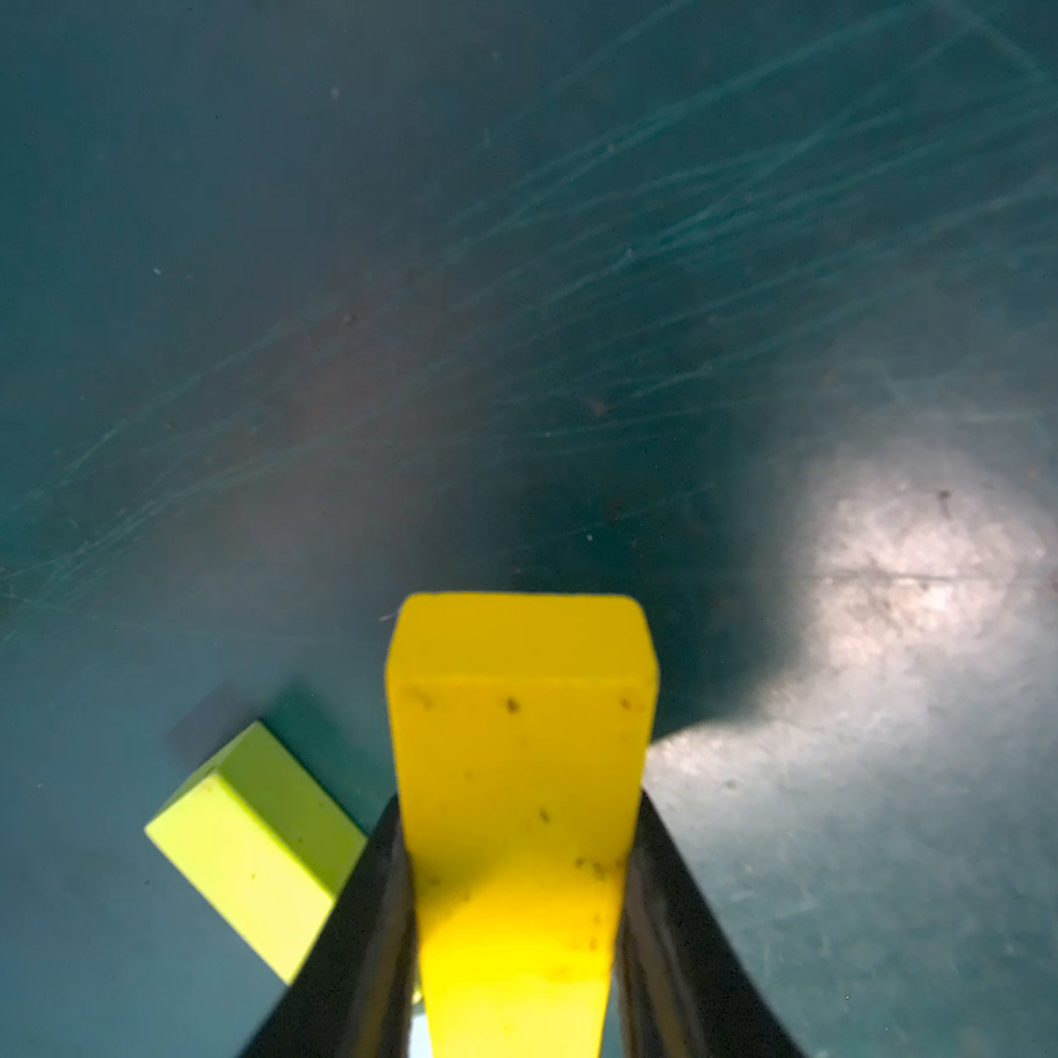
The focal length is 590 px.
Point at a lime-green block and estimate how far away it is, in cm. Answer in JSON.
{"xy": [254, 831], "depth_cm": 11.1}
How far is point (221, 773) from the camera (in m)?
0.111
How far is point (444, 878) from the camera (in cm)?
8.0
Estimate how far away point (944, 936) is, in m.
0.098
